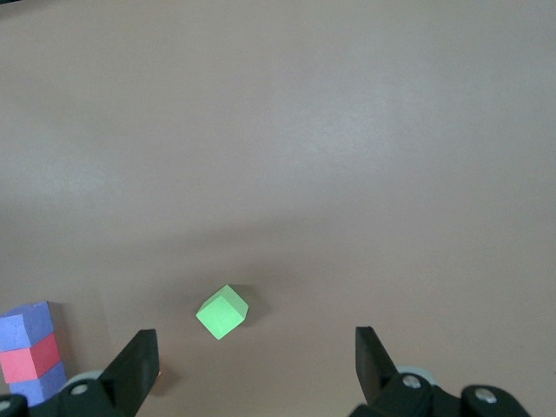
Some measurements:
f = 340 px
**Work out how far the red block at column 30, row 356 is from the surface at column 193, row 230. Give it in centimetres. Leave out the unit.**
35.3

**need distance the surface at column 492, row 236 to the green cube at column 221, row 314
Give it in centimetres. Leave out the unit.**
49.3

